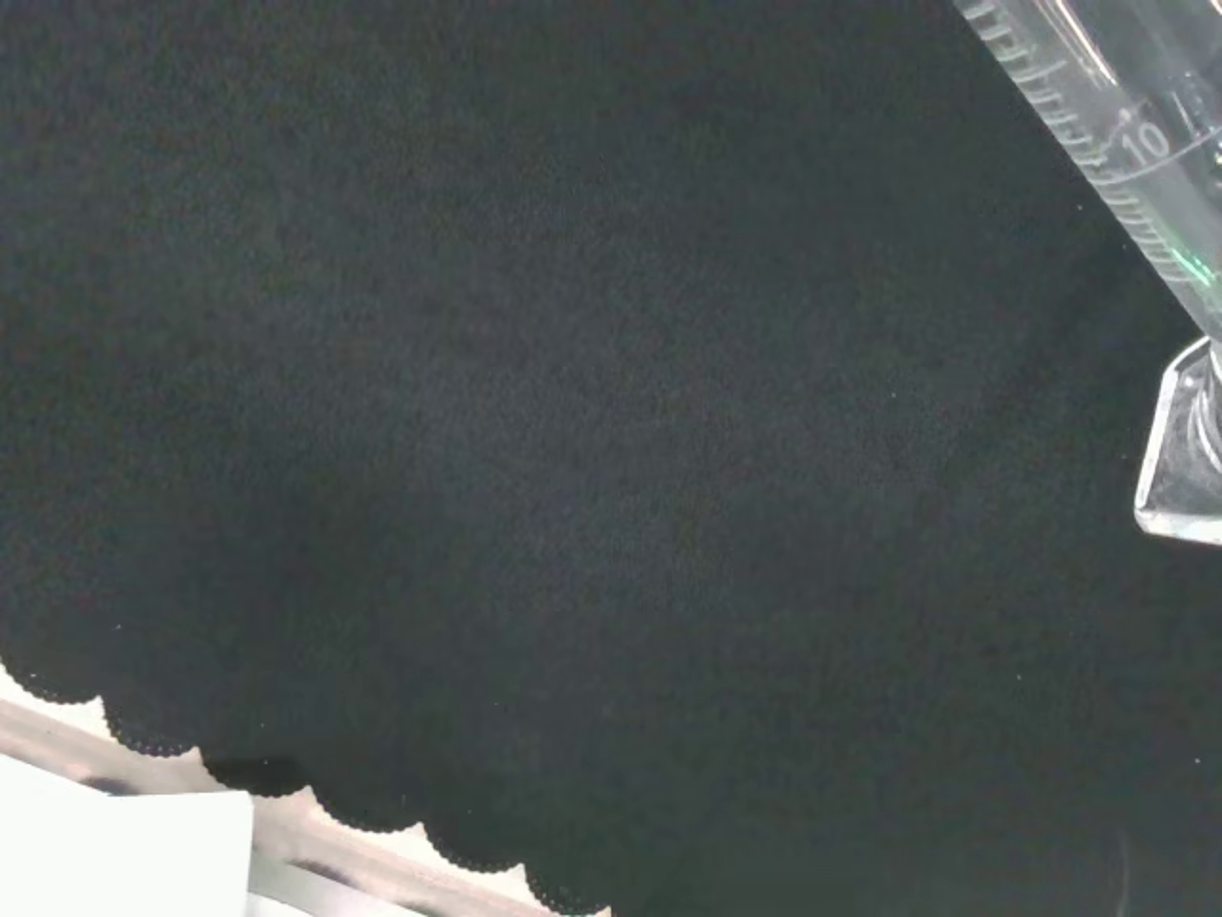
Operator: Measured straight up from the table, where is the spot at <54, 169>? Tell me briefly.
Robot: Its height is 0.0 cm.
